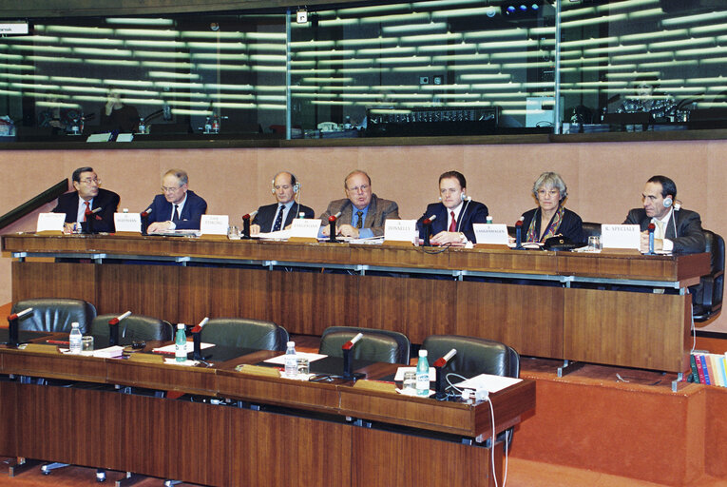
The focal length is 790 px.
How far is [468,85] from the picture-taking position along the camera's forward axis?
6621mm

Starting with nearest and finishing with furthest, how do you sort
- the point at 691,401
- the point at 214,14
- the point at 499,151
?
the point at 691,401, the point at 499,151, the point at 214,14

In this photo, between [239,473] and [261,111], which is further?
[261,111]

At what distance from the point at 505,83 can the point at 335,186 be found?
173 cm

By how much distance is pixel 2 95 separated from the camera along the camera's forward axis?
7.93 meters

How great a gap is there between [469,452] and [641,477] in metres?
1.42

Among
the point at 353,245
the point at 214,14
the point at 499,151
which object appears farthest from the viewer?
the point at 214,14

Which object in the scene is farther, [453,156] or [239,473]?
[453,156]

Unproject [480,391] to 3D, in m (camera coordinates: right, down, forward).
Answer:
(0.38, 0.48, 2.56)

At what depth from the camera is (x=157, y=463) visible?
3246 millimetres

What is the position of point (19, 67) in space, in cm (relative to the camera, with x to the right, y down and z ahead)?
(-351, -180, 802)

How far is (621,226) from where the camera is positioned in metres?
3.93

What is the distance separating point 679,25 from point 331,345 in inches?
162

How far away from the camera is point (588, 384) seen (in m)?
3.71

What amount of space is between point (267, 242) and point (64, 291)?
5.03ft

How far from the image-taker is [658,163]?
5.72 meters

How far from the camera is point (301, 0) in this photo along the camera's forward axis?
23.4ft

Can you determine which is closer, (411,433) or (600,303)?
(411,433)

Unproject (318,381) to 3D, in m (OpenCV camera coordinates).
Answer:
(-0.16, 0.50, 2.82)

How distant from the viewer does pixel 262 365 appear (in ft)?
10.1

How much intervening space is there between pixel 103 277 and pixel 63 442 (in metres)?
1.90

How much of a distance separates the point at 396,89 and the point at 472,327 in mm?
3382

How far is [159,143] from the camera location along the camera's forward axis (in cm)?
755
